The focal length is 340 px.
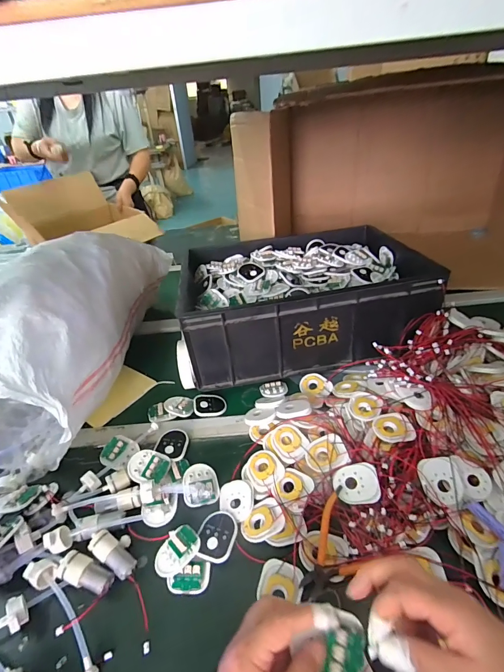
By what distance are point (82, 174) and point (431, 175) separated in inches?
50.54

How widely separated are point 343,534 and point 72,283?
599 millimetres

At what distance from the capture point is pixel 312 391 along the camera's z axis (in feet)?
2.04

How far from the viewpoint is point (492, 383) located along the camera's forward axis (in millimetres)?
511

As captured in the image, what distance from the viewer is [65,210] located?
137.0 cm

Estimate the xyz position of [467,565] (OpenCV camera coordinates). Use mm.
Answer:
(252, 268, 402)

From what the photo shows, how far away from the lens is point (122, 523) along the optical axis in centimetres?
45.4

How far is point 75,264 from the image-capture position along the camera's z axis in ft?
2.21

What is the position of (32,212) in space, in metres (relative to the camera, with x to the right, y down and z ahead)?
(-0.846, -0.477, 1.327)

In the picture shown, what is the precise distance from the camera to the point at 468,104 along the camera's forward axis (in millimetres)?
1030

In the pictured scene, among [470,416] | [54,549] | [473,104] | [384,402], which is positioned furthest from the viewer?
[473,104]

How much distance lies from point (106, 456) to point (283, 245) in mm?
577

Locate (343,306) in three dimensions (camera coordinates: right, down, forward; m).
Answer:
(0.155, -0.049, 0.583)

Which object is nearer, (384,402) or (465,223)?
(384,402)

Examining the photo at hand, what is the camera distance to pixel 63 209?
136.5cm

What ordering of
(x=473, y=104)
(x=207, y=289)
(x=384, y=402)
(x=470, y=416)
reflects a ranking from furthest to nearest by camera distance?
(x=473, y=104) → (x=207, y=289) → (x=384, y=402) → (x=470, y=416)

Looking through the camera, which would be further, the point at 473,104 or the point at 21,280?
the point at 473,104

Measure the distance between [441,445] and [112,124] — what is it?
4.963ft

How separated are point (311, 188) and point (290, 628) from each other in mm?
1237

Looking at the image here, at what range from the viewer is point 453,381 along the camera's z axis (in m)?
0.51

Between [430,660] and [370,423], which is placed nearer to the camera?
[430,660]

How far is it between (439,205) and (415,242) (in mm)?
150

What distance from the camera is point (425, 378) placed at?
0.52 m
